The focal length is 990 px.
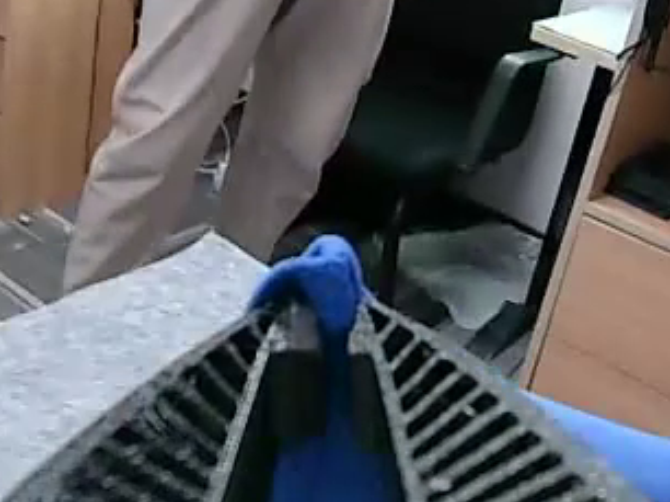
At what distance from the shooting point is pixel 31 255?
197.9 centimetres

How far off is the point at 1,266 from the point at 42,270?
0.078 m

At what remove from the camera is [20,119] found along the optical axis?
6.649 feet

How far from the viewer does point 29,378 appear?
58.3cm

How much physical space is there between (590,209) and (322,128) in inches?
17.36

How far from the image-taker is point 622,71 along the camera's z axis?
140.7 centimetres

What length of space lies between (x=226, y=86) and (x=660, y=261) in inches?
27.30

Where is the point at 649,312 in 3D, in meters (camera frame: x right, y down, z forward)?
(0.476, 0.092, 1.512)

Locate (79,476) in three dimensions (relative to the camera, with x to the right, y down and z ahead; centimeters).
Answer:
(-2.3, 2.1, 9.6)

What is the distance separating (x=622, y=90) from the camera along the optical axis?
143.7 cm

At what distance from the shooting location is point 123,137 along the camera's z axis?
1.495 metres

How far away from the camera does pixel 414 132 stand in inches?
73.24

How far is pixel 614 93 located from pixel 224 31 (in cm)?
57.4

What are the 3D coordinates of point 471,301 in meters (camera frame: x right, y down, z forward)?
(0.279, 0.102, 2.038)

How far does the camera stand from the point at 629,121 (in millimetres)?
1494

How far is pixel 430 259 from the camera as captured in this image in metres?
2.162
